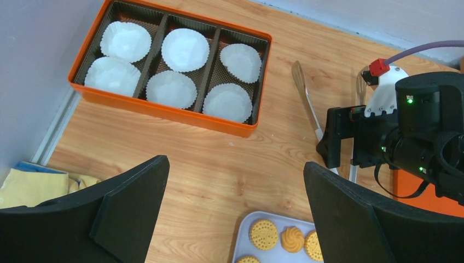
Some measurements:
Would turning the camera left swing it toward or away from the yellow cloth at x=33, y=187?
Toward.
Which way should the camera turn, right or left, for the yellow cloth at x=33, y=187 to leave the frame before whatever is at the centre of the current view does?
Right.
